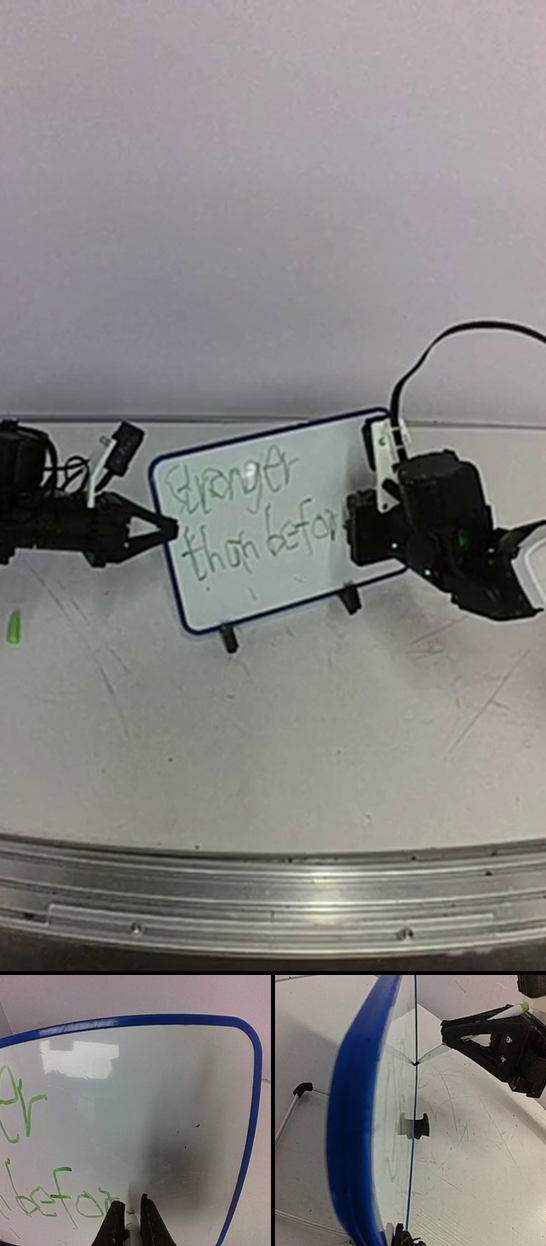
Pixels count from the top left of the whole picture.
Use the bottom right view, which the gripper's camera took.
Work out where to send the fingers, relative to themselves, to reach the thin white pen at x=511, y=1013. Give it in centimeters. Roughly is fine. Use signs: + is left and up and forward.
[-12, 8, 17]
